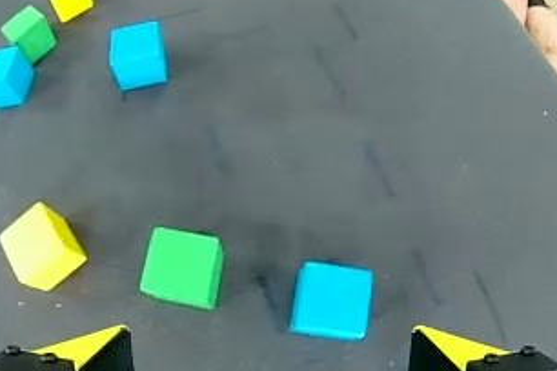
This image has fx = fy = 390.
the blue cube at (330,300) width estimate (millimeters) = 33
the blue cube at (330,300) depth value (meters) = 0.158
